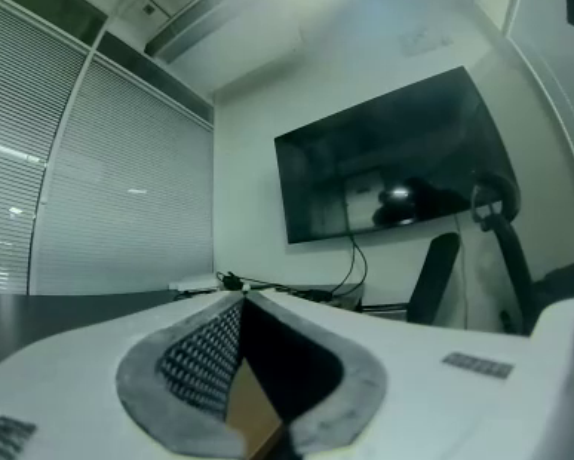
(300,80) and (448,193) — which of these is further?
(300,80)

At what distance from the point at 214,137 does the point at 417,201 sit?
181.8 centimetres

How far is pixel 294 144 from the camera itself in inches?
54.93

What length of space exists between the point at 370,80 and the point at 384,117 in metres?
0.678

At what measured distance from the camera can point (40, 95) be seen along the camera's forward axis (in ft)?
1.917

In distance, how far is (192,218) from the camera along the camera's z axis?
1661 millimetres

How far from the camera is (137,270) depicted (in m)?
1.191

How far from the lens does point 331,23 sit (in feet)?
5.435

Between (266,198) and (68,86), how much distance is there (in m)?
1.552

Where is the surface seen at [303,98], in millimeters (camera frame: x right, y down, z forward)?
(175, -1104, 1710)

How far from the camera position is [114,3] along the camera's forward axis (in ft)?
2.765

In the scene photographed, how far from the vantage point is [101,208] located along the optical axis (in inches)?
38.87

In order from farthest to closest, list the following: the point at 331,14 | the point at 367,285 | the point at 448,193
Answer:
the point at 331,14 > the point at 367,285 > the point at 448,193

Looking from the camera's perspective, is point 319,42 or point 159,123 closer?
point 159,123

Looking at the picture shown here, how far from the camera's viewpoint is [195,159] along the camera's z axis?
1725 mm

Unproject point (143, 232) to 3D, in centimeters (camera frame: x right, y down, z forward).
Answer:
(-90.0, 4.7, 124.6)

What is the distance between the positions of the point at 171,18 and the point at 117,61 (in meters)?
0.559

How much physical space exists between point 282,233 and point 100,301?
1195mm

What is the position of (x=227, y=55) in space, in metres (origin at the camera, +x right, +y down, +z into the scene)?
(-0.455, -1.458, 1.467)

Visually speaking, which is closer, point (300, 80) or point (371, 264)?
point (371, 264)

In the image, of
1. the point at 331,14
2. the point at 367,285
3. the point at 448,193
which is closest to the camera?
the point at 448,193

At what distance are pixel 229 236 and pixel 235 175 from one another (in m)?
0.528

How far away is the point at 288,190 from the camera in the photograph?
1.402 metres
